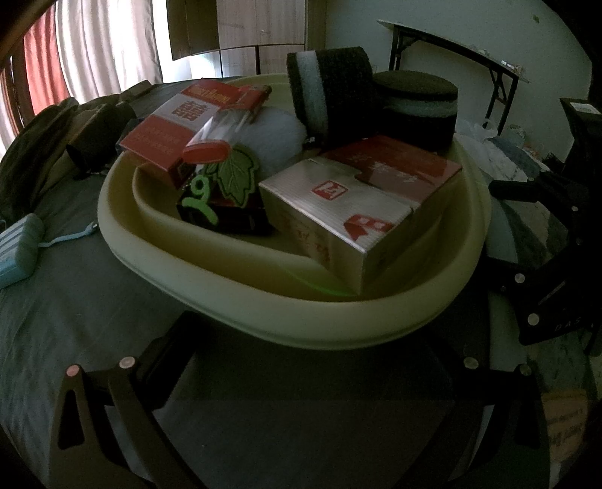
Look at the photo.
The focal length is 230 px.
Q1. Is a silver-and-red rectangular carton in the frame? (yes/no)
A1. yes

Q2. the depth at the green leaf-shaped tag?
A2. approximately 0.101 m

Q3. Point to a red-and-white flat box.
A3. x=177, y=124

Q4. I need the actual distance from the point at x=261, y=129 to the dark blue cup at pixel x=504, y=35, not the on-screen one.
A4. no dark blue cup visible

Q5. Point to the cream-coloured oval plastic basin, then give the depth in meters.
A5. x=376, y=320, 0.069 m

